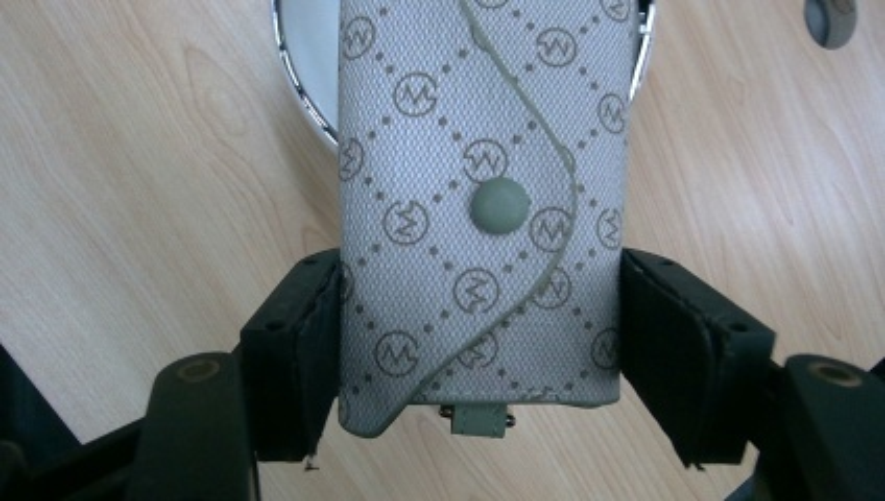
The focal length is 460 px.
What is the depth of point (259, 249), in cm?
22.0
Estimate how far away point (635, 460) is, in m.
0.284
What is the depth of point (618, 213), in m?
0.087
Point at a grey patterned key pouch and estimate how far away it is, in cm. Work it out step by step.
Pixel: (481, 199)
Edges: (343, 218), (620, 218)
Apparent size = 620 − 343 = 277 px
Real size ≈ 5.2 cm
Depth = focal length × real size / apparent size = 460 × 5.2 / 277 = 8.6 cm
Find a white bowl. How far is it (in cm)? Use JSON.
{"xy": [303, 63], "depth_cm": 16.2}
